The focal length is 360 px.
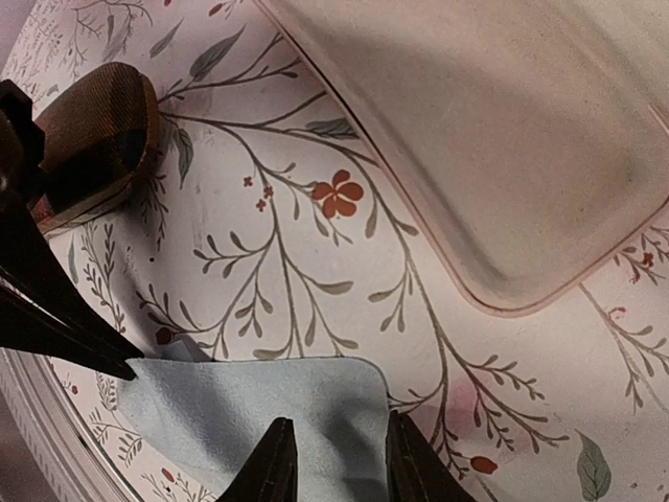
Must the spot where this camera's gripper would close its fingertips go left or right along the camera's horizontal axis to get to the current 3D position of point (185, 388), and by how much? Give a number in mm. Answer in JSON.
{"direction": "left", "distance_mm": 59}

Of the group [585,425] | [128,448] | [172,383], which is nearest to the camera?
[585,425]

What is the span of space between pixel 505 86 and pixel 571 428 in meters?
0.098

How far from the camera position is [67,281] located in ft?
0.299

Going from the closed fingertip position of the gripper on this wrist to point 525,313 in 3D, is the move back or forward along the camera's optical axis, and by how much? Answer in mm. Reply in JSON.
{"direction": "back", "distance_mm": 23}

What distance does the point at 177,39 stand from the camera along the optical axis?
0.143m

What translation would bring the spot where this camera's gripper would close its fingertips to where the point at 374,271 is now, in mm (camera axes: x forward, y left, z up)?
(8, -10, 46)

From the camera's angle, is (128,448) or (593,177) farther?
(128,448)

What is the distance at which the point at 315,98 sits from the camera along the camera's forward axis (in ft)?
0.366

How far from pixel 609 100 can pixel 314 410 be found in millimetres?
127

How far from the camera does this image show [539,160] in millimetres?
82

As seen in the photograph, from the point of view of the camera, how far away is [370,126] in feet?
0.330

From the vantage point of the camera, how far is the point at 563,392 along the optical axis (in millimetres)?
78

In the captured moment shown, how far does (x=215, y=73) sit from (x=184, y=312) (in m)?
0.097

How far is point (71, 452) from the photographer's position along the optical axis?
0.169 m

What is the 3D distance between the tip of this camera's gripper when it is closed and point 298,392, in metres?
0.021

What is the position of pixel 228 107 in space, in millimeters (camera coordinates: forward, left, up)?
(125, 41, 54)

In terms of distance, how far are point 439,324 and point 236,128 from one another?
9.7cm

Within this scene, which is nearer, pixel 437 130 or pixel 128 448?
pixel 437 130

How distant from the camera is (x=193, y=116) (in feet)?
0.435

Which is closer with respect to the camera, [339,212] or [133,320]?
[339,212]

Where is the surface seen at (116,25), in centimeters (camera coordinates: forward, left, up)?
(17.2, 14.5, 14.7)

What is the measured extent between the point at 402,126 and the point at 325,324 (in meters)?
0.063

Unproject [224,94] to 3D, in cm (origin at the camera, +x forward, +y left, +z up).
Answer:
(12.7, 4.4, 6.1)

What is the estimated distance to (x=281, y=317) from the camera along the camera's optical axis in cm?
11.1

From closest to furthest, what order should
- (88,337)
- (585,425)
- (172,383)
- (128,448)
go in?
(585,425)
(88,337)
(172,383)
(128,448)

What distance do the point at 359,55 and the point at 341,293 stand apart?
0.248 feet
